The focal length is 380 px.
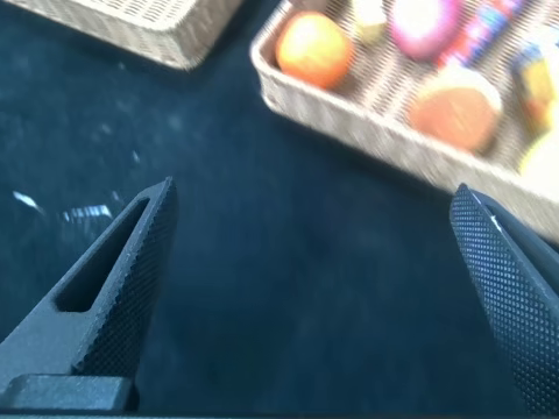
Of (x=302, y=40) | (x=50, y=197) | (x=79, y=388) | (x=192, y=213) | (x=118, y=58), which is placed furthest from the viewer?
(x=118, y=58)

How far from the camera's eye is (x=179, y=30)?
418mm

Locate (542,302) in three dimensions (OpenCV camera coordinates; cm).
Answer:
(5.6, 2.0, 7.9)

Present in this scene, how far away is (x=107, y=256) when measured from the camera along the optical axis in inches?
3.62

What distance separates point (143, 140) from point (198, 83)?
0.095 metres

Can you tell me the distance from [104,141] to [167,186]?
377 millimetres

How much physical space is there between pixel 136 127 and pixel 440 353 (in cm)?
39.9

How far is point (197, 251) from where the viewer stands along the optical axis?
0.387 m

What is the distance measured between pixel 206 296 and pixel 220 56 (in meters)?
0.291

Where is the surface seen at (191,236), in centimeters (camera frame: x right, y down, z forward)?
(-9.1, 2.8, 39.4)

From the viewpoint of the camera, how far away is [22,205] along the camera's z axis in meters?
0.433

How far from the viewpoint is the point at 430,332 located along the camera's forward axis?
0.328 meters

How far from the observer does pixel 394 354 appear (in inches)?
12.85

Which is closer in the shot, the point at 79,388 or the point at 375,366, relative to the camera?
the point at 79,388

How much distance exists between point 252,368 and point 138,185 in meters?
0.231

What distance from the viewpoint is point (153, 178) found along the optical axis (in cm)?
42.4

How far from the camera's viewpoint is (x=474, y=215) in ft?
0.362

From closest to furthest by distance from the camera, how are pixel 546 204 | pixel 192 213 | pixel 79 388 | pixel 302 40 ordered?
pixel 79 388 < pixel 546 204 < pixel 302 40 < pixel 192 213

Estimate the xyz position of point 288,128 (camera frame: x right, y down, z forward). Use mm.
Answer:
(10, -90, 423)

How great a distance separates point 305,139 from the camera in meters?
0.415

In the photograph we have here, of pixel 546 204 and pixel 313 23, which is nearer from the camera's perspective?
pixel 546 204

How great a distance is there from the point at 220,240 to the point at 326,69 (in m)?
0.202

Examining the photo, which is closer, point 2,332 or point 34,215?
point 2,332
